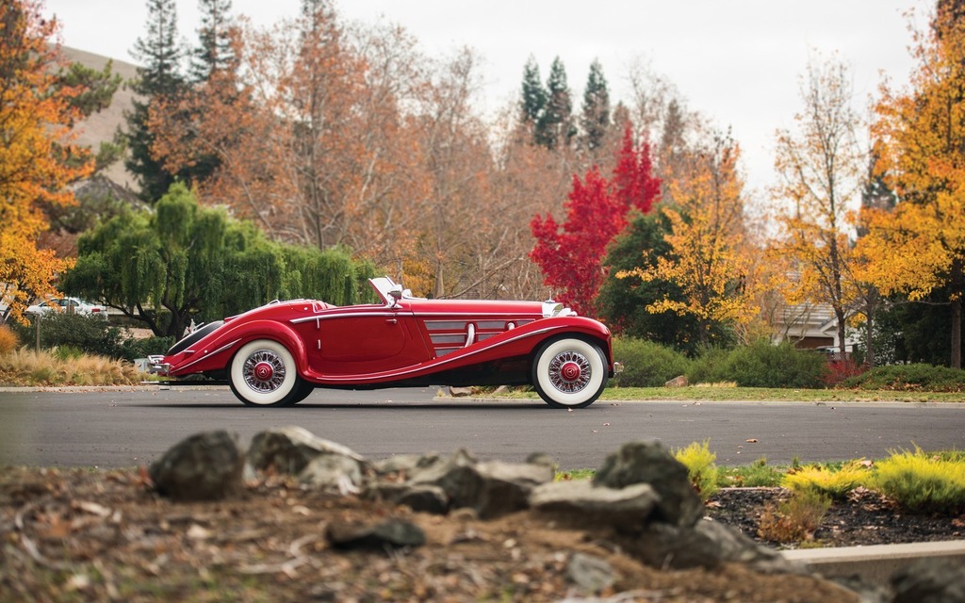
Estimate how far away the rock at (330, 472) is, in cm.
420.7
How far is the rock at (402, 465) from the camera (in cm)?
441.4
